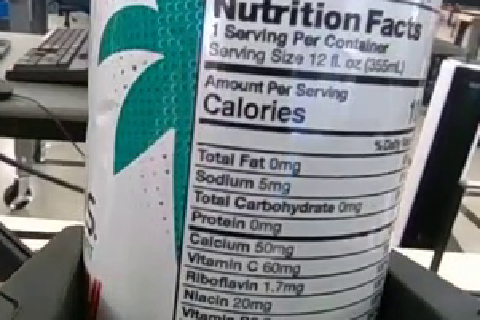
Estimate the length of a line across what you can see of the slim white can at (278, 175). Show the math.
Physical span ≈ 4.8 cm
Edge pixels: (88, 170), (403, 179)
Apparent span = √((403 − 88)² + (179 − 170)²) = 315 px
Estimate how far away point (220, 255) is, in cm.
7.3
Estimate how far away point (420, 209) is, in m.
1.688
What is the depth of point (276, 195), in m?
0.070
